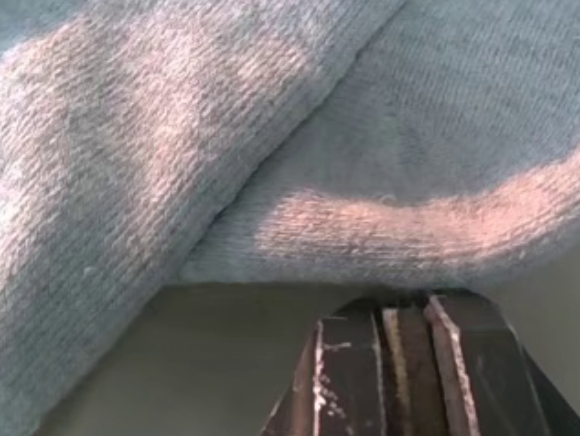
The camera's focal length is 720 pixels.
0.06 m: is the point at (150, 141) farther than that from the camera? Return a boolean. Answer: true
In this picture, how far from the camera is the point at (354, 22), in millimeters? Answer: About 96 mm.
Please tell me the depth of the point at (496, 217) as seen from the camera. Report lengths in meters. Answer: Roughly 0.085 m.
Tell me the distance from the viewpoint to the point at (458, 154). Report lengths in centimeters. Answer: Approximately 9.1 cm.
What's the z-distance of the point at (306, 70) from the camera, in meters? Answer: Depth: 0.094 m.
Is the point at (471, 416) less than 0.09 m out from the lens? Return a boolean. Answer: true
